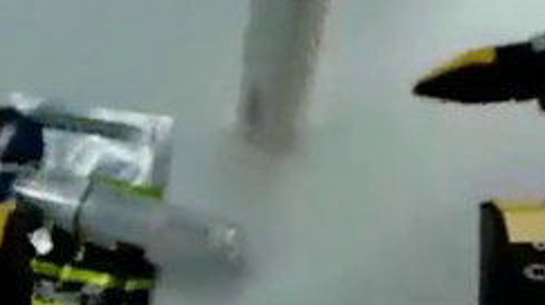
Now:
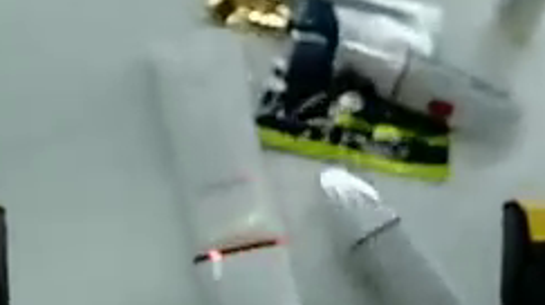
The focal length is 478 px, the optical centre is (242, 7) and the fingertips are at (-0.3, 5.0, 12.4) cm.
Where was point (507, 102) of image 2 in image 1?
[210, 238]
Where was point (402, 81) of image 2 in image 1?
[79, 223]
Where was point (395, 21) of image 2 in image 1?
[112, 139]
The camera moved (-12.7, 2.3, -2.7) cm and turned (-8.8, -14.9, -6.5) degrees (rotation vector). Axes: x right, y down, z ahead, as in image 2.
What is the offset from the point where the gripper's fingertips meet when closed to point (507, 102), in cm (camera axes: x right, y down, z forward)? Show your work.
In image 1: (210, 238)
Lens distortion: too large to triangulate
Depth by eye ≈ 25.1 cm
Right of the camera ≈ 16.0 cm
Down from the camera ≈ 5.7 cm
Offset = (right, down, depth) − fingertips = (16.0, 5.7, 25.1) − (-0.3, 5.0, 12.4) = (16.3, 0.7, 12.7) cm
Between the fingers? no
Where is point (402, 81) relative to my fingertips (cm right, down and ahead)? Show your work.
In image 1: (79, 223)
Lens distortion: too large to triangulate
Depth by eye ≈ 26.9 cm
Right of the camera ≈ 9.5 cm
Down from the camera ≈ 4.4 cm
Offset = (right, down, depth) − fingertips = (9.5, 4.4, 26.9) − (-0.3, 5.0, 12.4) = (9.8, -0.6, 14.5) cm
Between the fingers? no
